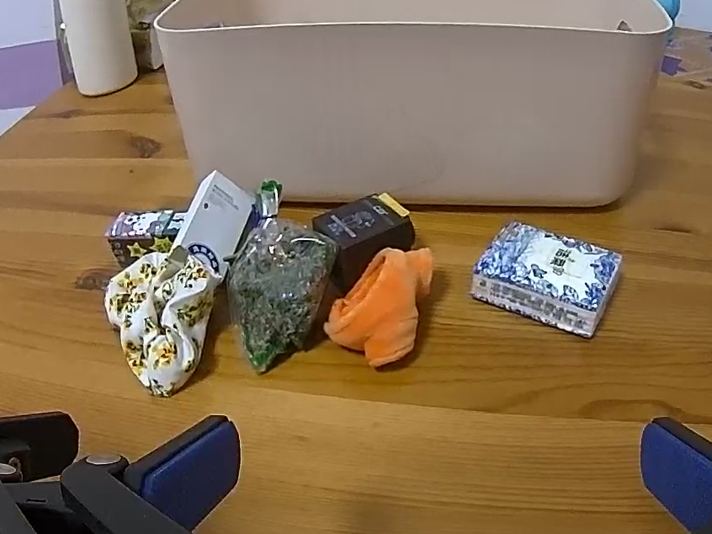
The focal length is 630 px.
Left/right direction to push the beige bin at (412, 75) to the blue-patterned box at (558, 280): right.
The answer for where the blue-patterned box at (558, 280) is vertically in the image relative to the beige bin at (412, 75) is down.
